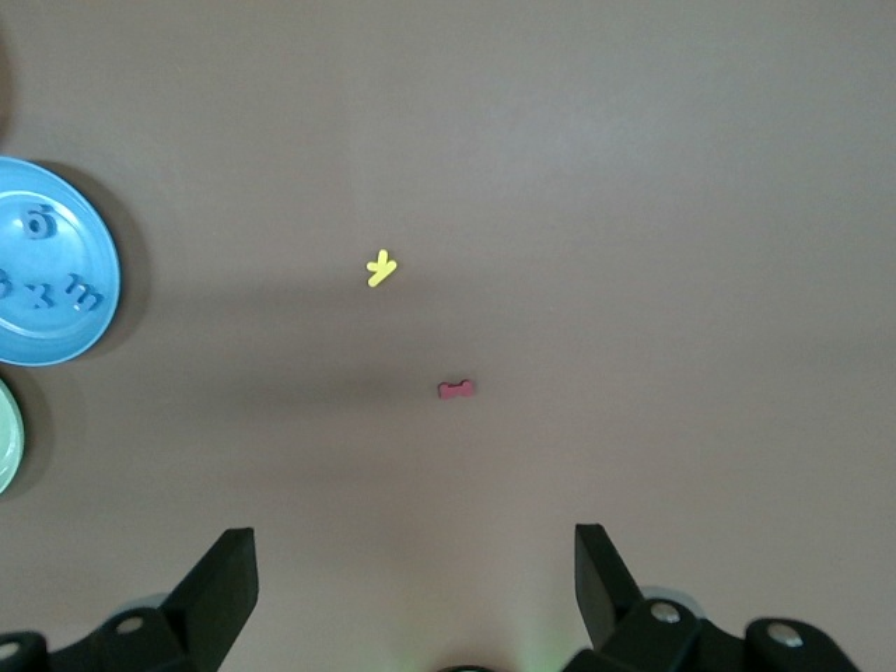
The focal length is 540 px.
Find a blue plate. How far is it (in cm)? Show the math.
Pixel: (60, 273)
Opposite edges: (60, 179), (60, 361)
Apparent span = 361 - 179 = 182 px
Physical span ≈ 17.5 cm
Depth = focal length · physical span / apparent span = 540 · 17.5 / 182 = 51.9 cm
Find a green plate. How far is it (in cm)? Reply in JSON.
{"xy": [10, 419], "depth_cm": 55.3}
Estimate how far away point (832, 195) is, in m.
0.506
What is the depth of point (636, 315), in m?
0.538
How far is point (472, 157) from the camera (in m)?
0.503
